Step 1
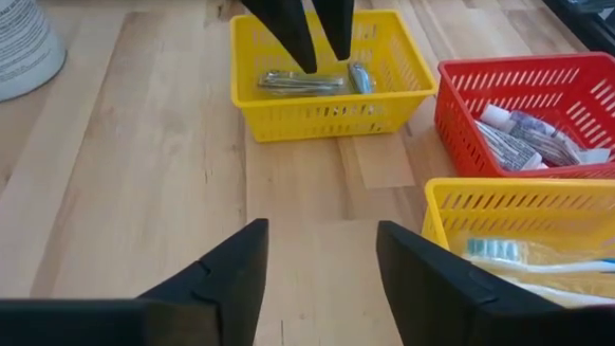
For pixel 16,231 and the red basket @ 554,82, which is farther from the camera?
red basket @ 554,82
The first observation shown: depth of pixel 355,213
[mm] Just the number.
259
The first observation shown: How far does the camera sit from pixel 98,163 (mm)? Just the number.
271
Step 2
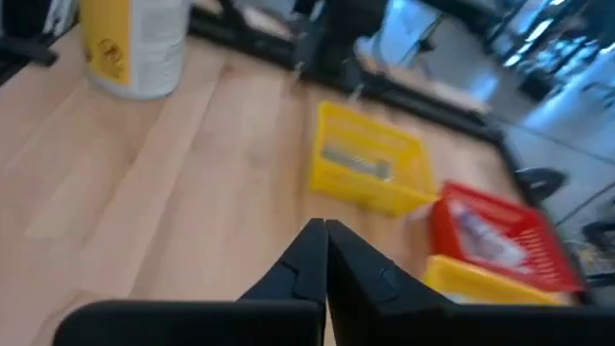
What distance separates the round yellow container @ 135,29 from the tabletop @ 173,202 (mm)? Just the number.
175
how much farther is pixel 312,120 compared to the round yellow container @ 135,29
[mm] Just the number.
170
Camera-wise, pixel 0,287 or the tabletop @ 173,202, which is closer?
pixel 0,287
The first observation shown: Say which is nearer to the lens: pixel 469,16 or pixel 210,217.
pixel 210,217
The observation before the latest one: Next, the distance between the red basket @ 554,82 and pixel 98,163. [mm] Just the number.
394
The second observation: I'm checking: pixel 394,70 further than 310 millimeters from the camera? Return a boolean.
True
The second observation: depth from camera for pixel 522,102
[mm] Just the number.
3551
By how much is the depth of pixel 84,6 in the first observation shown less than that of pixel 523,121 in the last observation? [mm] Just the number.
2814
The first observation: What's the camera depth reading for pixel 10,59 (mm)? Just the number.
283
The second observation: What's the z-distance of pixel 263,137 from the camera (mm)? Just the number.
437
